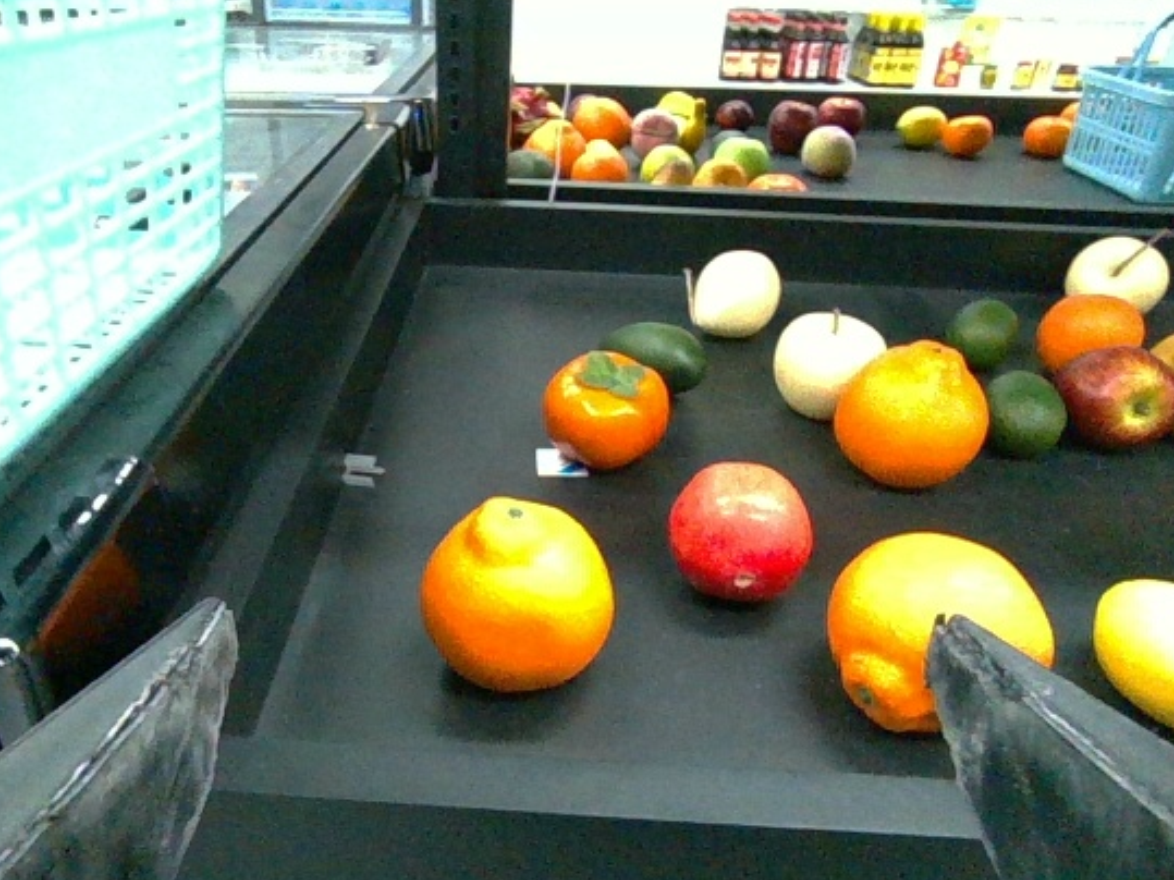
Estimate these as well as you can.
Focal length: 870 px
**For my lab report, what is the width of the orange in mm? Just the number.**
93

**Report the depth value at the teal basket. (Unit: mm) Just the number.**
274

